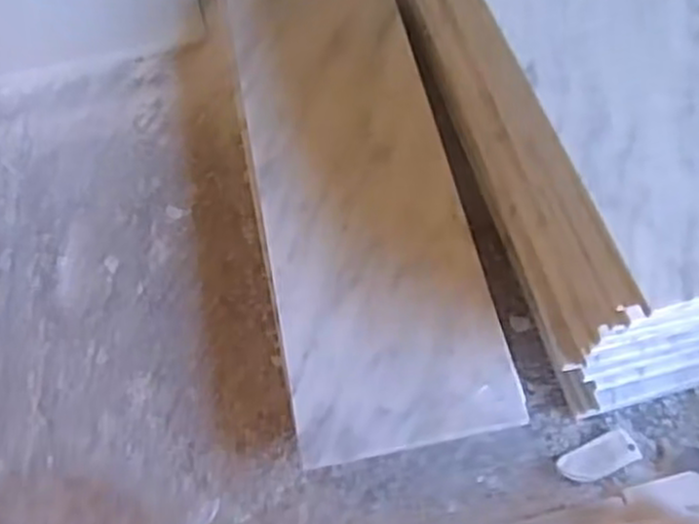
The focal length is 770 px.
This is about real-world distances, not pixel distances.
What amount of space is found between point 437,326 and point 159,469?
0.221 metres

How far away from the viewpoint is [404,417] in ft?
1.711

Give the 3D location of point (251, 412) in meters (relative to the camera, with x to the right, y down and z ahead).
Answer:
(-0.072, 0.110, 0.577)

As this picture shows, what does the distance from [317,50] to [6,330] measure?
347mm

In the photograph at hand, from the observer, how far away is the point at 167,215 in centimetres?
65.8

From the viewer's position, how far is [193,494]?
0.550 meters

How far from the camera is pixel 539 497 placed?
54.1 cm

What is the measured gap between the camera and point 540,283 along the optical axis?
547mm

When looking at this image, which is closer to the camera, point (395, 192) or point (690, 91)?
point (690, 91)

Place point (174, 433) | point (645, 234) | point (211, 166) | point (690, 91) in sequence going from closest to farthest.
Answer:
point (645, 234) → point (690, 91) → point (174, 433) → point (211, 166)

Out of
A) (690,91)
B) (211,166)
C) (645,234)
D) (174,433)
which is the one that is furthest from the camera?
(211,166)

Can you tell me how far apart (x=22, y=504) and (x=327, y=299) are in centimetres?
25.3

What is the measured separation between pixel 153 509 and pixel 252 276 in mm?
189

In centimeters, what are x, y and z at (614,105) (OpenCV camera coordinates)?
(16.8, -9.9, 48.2)

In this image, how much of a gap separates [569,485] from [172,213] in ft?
1.242

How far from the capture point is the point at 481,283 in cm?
56.5

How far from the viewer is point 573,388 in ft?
1.858

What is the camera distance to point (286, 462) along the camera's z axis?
557mm

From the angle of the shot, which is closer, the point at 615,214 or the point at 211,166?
the point at 615,214

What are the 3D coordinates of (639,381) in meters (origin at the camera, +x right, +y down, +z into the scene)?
(0.203, 0.083, 0.544)

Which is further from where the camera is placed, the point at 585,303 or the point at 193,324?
the point at 193,324

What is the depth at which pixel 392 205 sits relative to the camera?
1.965ft

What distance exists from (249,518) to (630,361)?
28.3 cm
